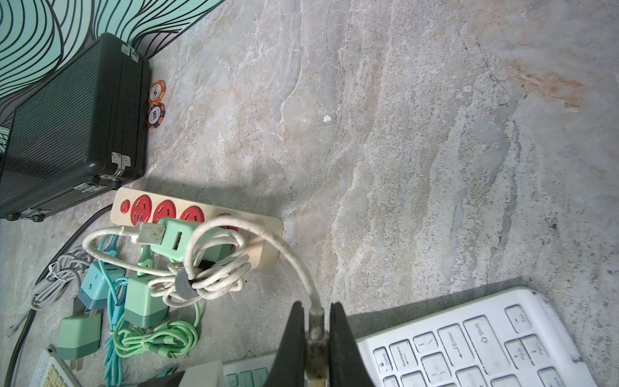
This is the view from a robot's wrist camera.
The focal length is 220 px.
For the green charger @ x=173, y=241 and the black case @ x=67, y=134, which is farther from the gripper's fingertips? The black case
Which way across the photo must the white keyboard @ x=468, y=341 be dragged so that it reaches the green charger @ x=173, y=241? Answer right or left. Left
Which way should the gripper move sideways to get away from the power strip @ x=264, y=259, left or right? Right
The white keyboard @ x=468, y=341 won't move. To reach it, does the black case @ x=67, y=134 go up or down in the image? Down
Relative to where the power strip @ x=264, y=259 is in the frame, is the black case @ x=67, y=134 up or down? Up
